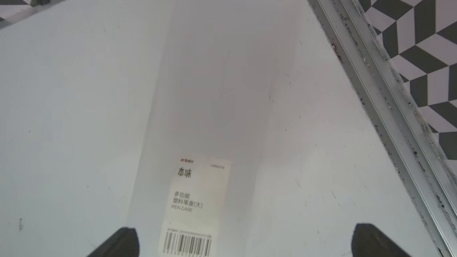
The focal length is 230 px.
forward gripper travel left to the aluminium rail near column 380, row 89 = 155 millimeters.
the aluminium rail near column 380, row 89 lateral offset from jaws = Right by 155 millimeters.
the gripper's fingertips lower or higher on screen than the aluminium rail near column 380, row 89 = Lower.
